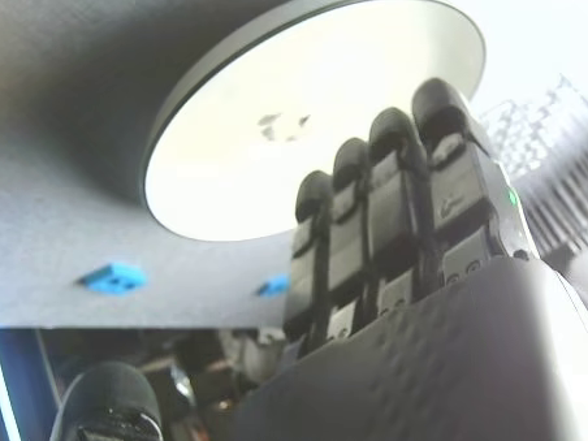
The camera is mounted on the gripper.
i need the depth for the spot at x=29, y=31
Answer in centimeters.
14.7 centimeters
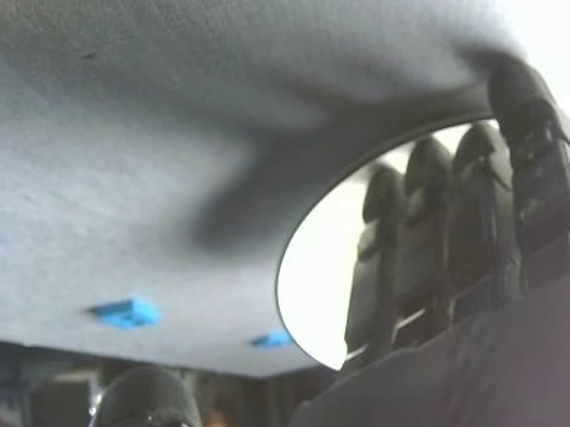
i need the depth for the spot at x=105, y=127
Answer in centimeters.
15.7 centimeters
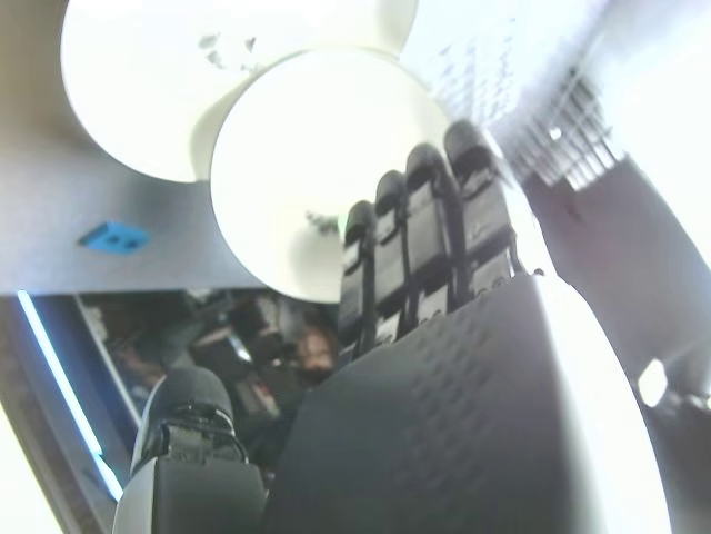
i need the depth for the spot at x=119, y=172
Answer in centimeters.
23.6 centimeters
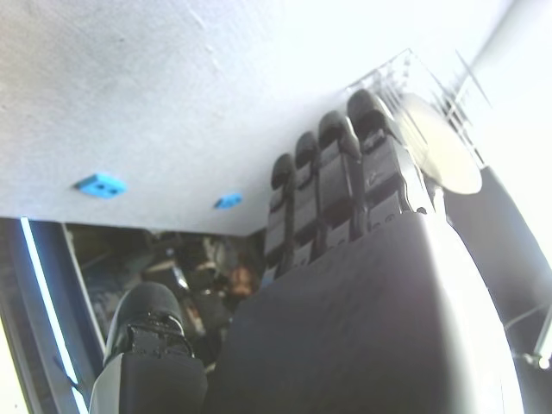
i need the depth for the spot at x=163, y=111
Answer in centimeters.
25.0 centimeters
